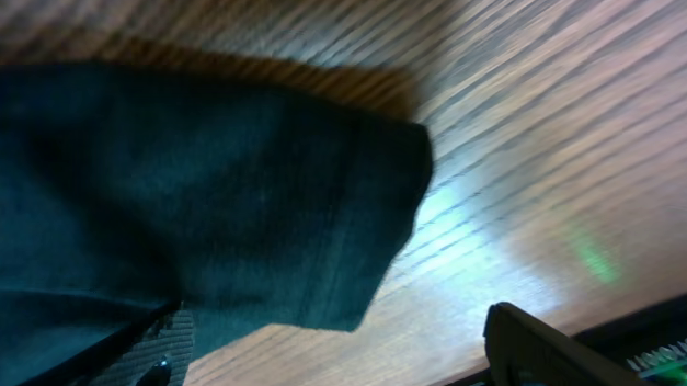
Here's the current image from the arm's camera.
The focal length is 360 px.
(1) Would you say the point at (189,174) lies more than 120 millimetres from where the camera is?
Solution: Nope.
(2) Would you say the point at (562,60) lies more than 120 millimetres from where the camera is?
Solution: Nope.
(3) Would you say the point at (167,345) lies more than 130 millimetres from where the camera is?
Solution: Nope.
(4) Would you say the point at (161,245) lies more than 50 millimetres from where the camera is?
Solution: Yep.
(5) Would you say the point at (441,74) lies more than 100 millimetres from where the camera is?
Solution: Nope.
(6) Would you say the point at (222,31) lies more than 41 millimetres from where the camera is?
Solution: Yep.
